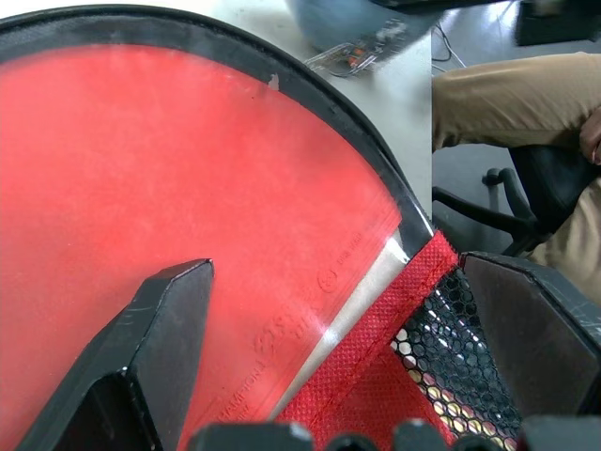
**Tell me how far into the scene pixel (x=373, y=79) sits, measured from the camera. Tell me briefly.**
Along the camera's viewing axis, pixel (x=373, y=79) is 0.199 m out.

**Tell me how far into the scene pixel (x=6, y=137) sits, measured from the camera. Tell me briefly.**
Along the camera's viewing axis, pixel (x=6, y=137) is 0.114 m out.

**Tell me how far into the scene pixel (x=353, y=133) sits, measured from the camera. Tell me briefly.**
Along the camera's viewing axis, pixel (x=353, y=133) is 0.145 m out.

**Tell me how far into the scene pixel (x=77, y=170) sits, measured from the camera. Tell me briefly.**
Along the camera's viewing axis, pixel (x=77, y=170) is 0.116 m out.

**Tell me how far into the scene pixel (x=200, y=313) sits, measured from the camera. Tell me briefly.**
Along the camera's viewing axis, pixel (x=200, y=313) is 0.098 m out.

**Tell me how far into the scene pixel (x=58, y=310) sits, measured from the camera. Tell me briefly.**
Along the camera's viewing axis, pixel (x=58, y=310) is 0.098 m out.

